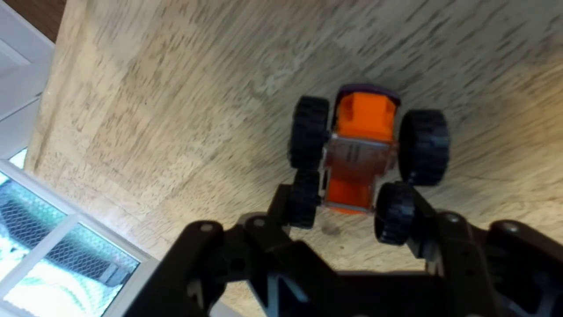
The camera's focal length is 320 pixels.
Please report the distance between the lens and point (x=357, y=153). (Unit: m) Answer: 0.13 m
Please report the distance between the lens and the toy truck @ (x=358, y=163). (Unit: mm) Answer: 133 mm
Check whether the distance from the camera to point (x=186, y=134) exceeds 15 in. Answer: no
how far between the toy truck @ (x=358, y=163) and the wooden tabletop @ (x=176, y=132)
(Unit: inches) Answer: 5 in
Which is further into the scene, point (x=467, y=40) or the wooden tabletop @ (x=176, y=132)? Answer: the wooden tabletop @ (x=176, y=132)
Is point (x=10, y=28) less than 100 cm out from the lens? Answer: no
